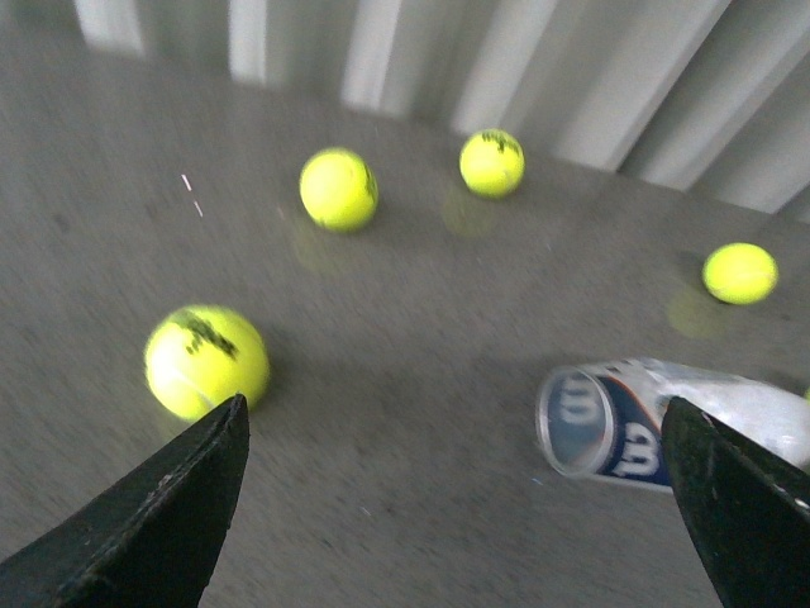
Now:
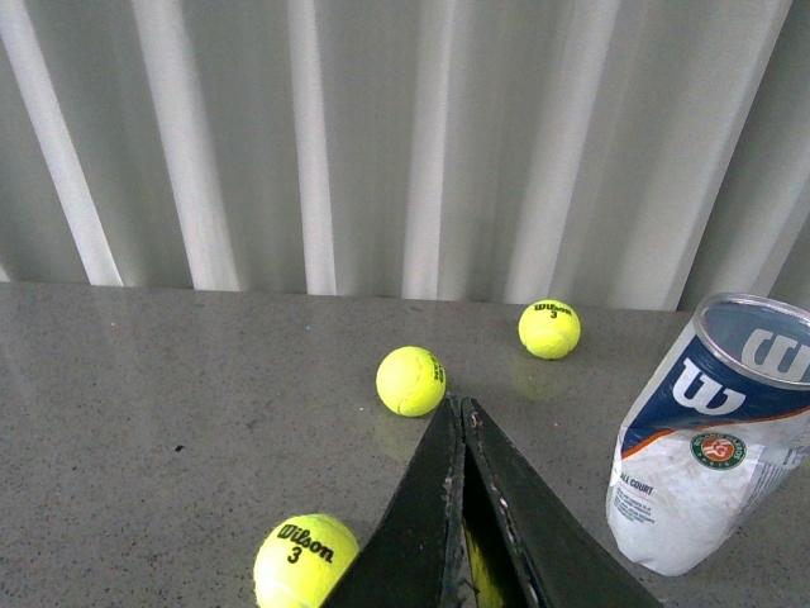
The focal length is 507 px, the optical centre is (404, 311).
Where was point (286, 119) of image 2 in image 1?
out of view
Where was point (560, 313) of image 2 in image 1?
[507, 148]
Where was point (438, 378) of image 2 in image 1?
[369, 189]
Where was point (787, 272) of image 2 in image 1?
[726, 155]
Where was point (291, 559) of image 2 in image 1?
[191, 349]
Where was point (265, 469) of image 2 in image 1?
[165, 257]
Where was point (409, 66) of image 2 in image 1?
out of view
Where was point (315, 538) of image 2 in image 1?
[218, 332]
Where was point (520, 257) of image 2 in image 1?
[477, 80]
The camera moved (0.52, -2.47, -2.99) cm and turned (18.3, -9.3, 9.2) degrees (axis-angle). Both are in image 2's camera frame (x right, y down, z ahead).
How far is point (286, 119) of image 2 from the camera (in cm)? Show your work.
Same point in image 1: out of view, so can't triangulate
Depth by eye ≈ 59.1 cm
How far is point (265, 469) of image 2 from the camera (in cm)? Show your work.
Same point in image 1: (165, 257)
Lens distortion: small
Corrected for the turn = (165, 257) rotated by (-18.3, 9.3, -9.2) degrees = (262, 450)
Shift in y = 450 - 469 = -19 px
Pixels from centre = 450 - 311 = 139 px
Depth = (focal length × move down - pixels from centre × move ahead) / shift = (507 × (-2.47) - 139 × (-2.99)) / (-19) = (-1252.29 - (-415.61)) / (-19) = -836.68 / (-19) = 44.0 cm
